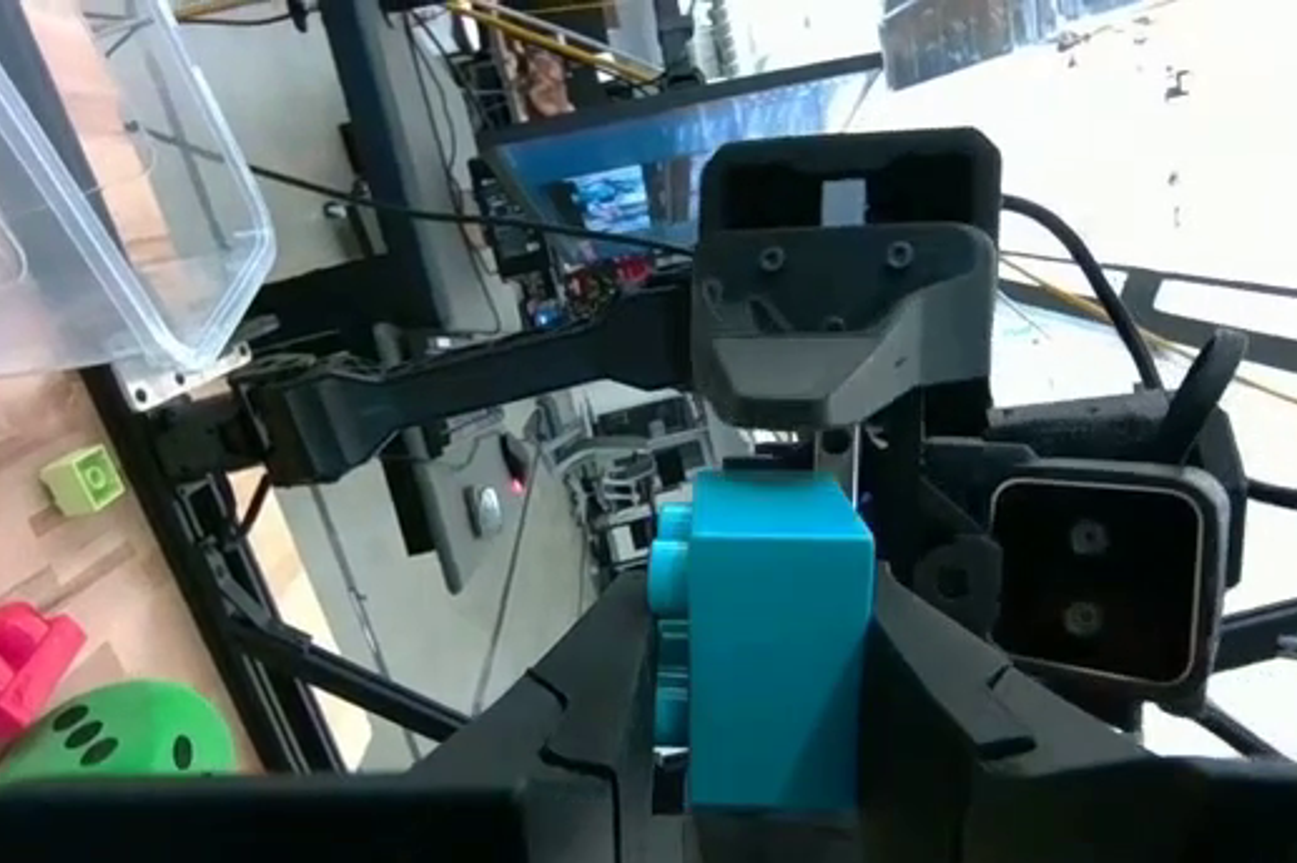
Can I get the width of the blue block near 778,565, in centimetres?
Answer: 1.8 cm
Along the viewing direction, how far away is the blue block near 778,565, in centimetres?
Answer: 8.7 cm
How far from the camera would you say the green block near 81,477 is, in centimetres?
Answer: 46.8 cm
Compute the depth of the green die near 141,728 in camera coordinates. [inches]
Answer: 15.5 in
